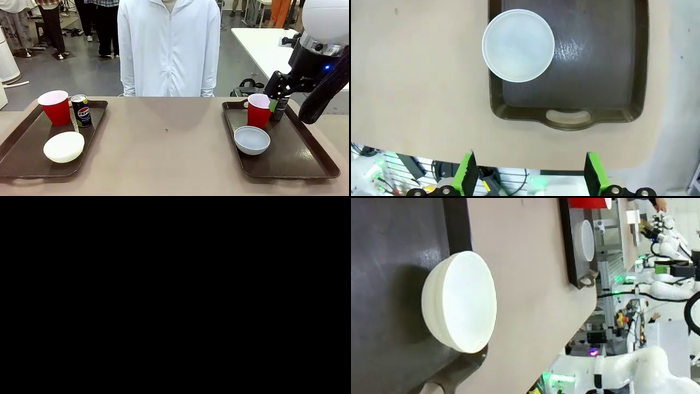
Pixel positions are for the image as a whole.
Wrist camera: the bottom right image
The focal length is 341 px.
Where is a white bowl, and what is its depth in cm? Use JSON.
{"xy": [460, 302], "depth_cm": 37.0}
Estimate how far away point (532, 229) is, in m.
0.699
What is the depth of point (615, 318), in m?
2.876
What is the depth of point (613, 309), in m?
2.848
